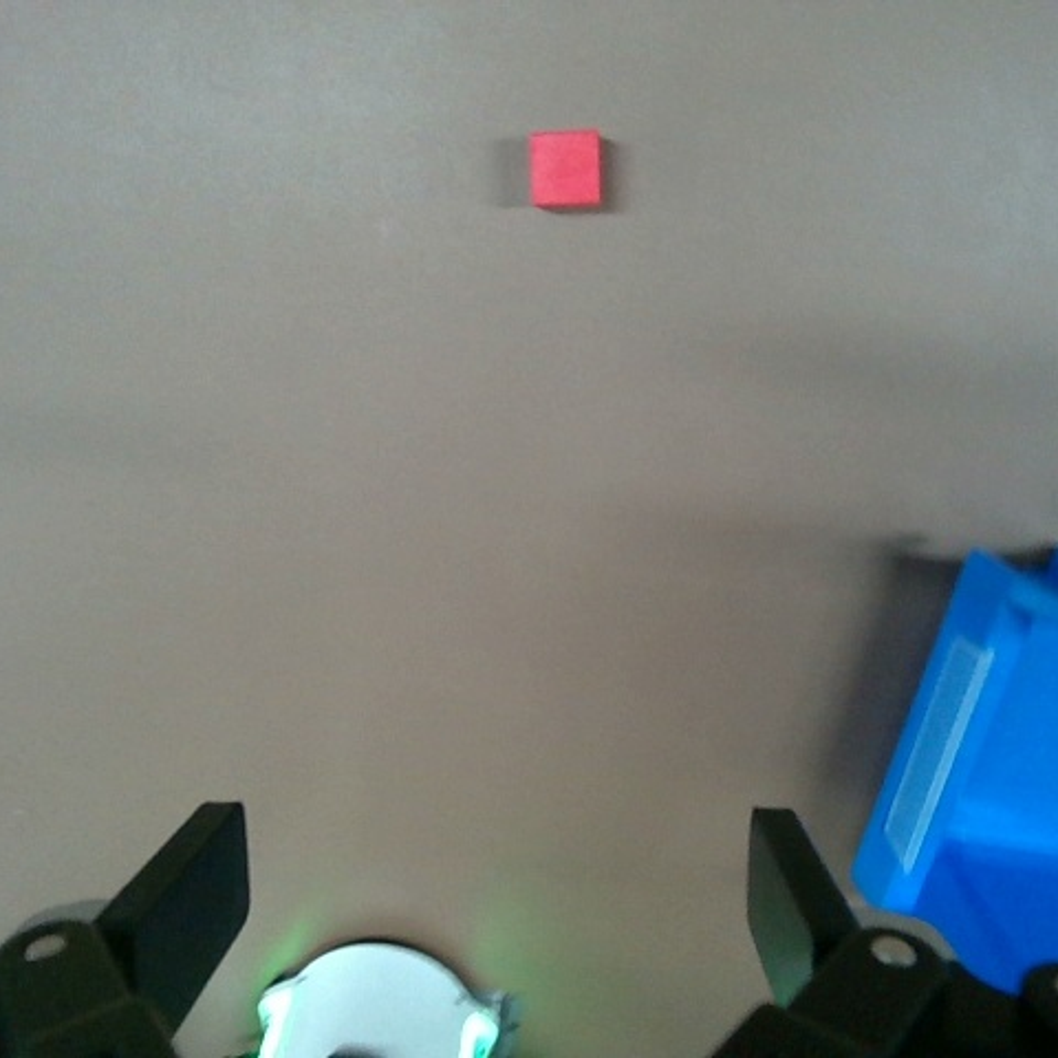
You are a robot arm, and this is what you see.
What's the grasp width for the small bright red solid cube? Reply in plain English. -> Just about 1.4in.
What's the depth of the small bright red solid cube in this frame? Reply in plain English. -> It's roughly 16.8in from the lens.
